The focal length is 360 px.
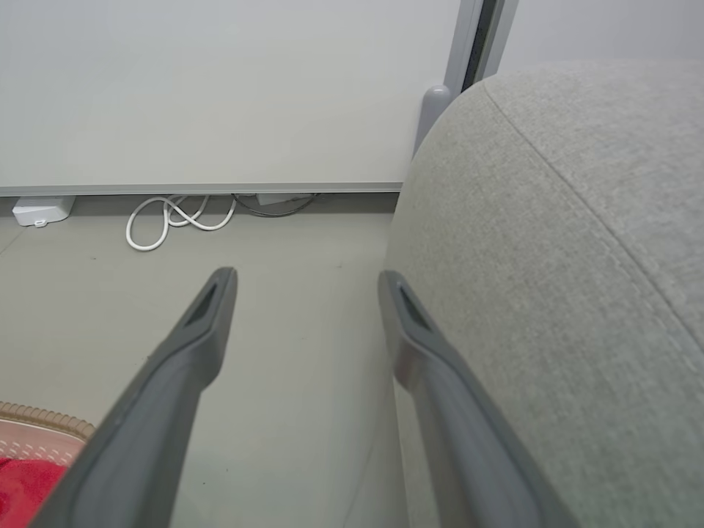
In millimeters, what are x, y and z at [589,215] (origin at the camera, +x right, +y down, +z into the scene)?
(91, -18, 147)

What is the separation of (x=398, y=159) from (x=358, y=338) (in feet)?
1.016

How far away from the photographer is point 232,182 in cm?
61.2

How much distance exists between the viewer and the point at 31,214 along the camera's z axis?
0.605 meters

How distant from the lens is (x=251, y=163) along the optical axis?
0.590 meters

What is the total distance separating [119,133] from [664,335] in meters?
0.666

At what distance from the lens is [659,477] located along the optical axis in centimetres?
9.4

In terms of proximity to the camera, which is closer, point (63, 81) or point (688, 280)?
point (688, 280)

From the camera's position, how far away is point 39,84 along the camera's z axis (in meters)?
0.465

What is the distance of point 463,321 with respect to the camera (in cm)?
18.6

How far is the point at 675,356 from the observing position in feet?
0.342

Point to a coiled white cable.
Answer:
(177,220)

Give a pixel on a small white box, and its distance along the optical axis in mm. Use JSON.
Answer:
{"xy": [39, 212], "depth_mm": 608}

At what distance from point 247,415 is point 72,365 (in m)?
0.247

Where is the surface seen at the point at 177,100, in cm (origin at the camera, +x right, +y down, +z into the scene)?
(-26.3, -24.6, 50.7)

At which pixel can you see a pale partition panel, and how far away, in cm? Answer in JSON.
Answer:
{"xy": [137, 96], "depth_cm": 49.6}

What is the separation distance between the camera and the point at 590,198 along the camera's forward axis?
15.2cm

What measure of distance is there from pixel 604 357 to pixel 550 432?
3.0 cm

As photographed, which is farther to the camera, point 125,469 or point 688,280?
point 688,280

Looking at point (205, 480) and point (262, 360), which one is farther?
point (262, 360)
